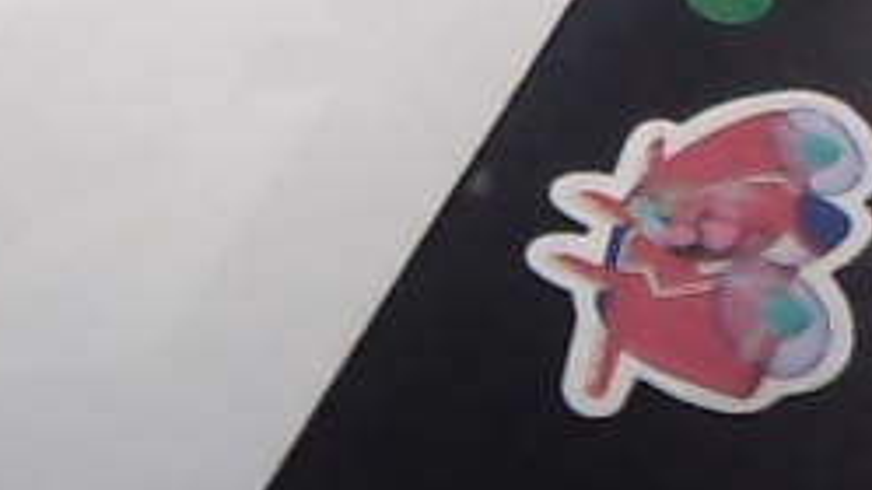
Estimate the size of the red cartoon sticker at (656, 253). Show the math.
Real size ≈ 3.3 cm
Edges: (530, 257), (859, 249)
Size in pixels = √((859 − 530)² + (257 − 249)²) = 329 px
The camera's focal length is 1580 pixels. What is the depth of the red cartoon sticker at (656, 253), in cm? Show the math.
Distance = focal length × real size ÷ size in pixels = 1580 × 3.3 ÷ 329 = 15.8 cm
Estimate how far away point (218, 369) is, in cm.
19.0
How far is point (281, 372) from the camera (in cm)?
19.1
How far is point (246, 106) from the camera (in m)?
0.22
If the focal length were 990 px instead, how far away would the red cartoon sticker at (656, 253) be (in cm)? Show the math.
Distance = focal length × real size ÷ size in pixels = 990 × 3.3 ÷ 329 = 9.9 cm
